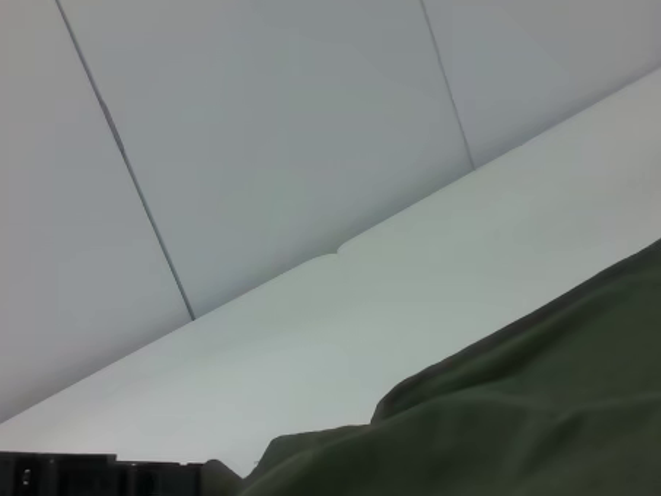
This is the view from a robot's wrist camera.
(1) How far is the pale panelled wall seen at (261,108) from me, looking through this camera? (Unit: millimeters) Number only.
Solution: 913
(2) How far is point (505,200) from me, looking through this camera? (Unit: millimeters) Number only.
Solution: 879
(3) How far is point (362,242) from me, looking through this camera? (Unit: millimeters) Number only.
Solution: 923
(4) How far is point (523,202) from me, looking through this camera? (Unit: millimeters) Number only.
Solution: 853
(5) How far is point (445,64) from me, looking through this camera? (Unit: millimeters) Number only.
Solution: 1022
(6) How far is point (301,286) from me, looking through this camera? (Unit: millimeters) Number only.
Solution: 854
